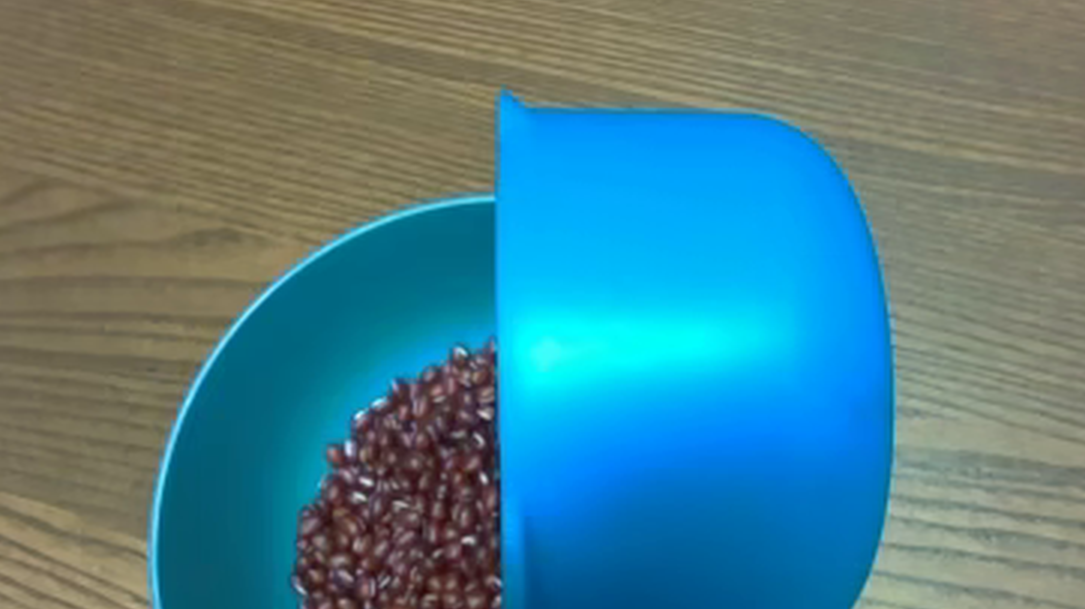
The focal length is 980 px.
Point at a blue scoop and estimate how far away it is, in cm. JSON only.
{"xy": [690, 307], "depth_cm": 9.1}
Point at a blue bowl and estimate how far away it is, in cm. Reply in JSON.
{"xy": [358, 322], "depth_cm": 27.4}
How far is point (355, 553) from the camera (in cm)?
28.1
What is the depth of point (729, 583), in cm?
9.6
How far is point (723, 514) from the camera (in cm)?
9.3
